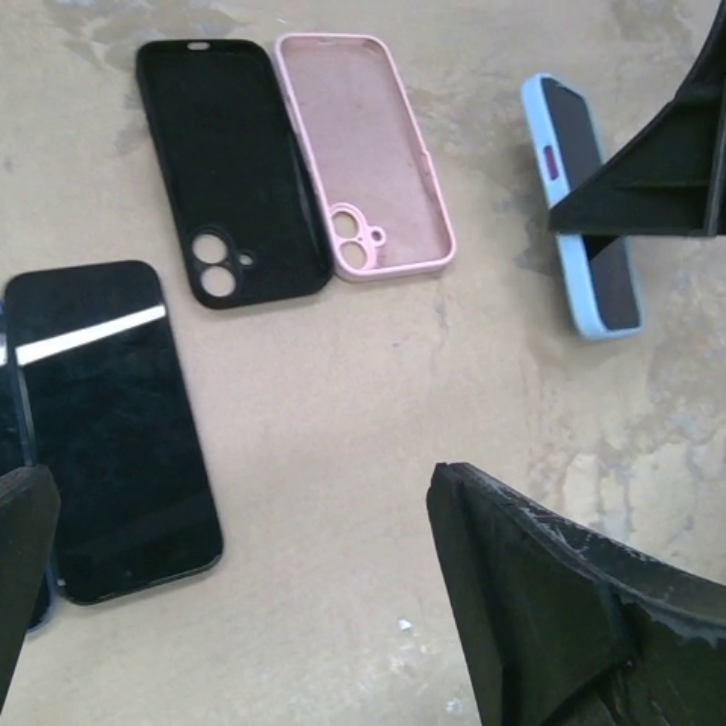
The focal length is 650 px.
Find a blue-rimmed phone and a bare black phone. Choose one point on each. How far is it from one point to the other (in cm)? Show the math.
Blue-rimmed phone: pixel (596, 271), depth ≈ 35.4 cm
Bare black phone: pixel (93, 344), depth ≈ 29.0 cm
Difference in the image plane ≈ 26.0 cm
Depth difference = 35.4 - 29.0 = 6.4 cm
Total distance = √(difference in the image plane² + depth difference²) = √(26.0² + 6.4²) = 26.8 cm
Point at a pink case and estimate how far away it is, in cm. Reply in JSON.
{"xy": [342, 83], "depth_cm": 37.9}
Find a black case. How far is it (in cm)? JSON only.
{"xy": [235, 174], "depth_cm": 33.8}
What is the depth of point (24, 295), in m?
0.29
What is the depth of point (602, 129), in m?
0.44
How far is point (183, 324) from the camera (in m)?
0.31
